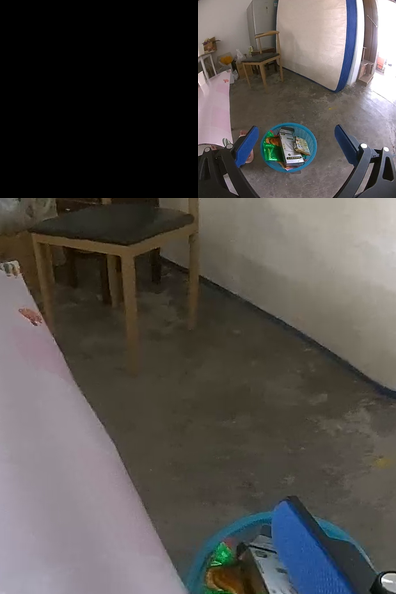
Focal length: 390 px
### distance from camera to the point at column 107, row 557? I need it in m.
0.191 metres

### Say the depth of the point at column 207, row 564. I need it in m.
0.453 metres

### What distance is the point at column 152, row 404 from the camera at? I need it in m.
1.041 metres

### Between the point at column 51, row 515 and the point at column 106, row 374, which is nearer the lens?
the point at column 51, row 515

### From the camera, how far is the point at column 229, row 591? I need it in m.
0.443 metres

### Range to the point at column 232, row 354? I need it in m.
1.253 metres

